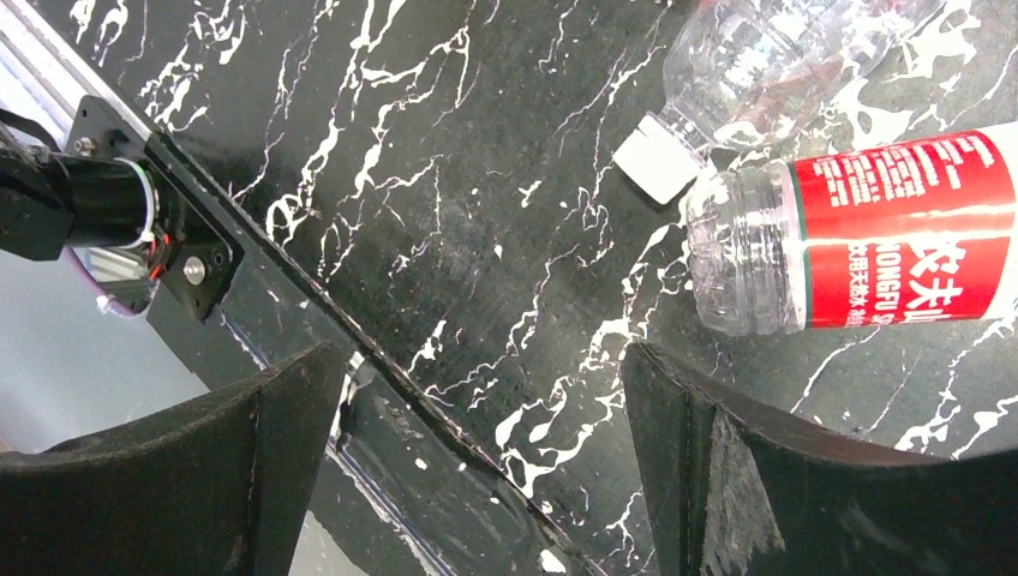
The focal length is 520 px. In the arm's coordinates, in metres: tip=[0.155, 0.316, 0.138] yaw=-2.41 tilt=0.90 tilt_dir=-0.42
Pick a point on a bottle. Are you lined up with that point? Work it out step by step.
Bottle: at (857, 239)
Where the gripper would land, going straight down: (598, 310)
Error right in the picture ~ 0.099 m
Error up in the picture ~ 0.033 m
Picture right, in the arm's axes = (cos(yaw), sin(yaw)) = (cos(-2.41), sin(-2.41)) = (-0.744, -0.668)
Picture up, in the arm's axes = (-sin(yaw), cos(yaw)) = (0.668, -0.744)
Move = error right * picture right + error up * picture up = 0.099 * (-0.744, -0.668) + 0.033 * (0.668, -0.744) = (-0.052, -0.091) m
Target = tip + move = (0.155, 0.316) + (-0.052, -0.091) = (0.103, 0.225) m
Length of the move = sqrt((-0.052)**2 + (-0.091)**2) = 0.105 m
Lined up (within 0.02 m)? 0.105 >= 0.02, so no
